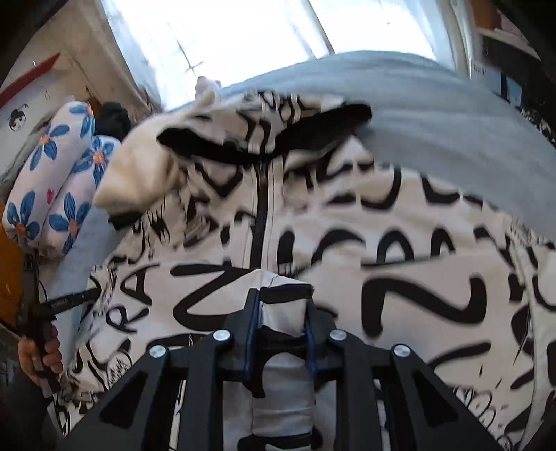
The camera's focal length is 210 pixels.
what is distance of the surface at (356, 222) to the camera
19.2 centimeters
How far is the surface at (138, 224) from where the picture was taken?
29.0 centimeters
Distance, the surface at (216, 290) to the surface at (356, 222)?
14.3 centimeters
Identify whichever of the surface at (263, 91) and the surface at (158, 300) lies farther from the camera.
the surface at (263, 91)
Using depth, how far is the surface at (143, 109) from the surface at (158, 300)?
137.8 centimeters
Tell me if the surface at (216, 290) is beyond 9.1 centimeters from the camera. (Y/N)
Y
